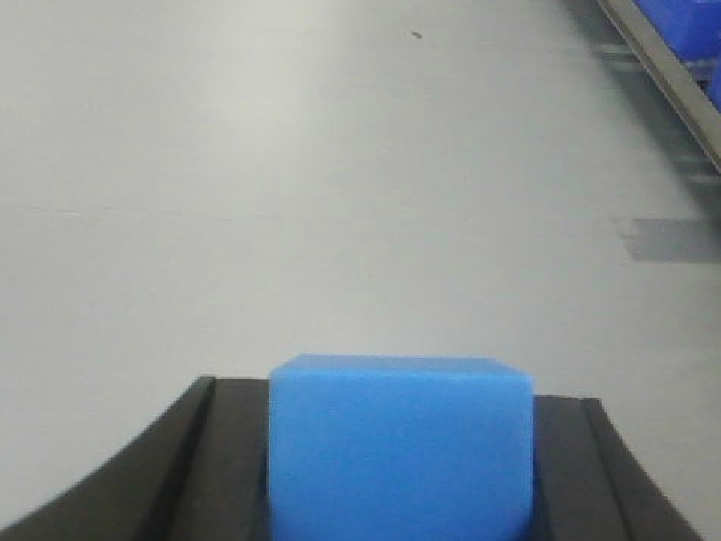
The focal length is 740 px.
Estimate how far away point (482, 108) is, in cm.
194.1
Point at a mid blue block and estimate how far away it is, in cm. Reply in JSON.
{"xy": [401, 457], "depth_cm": 9.5}
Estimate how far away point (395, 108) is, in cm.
186.8
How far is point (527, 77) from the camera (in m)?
2.115
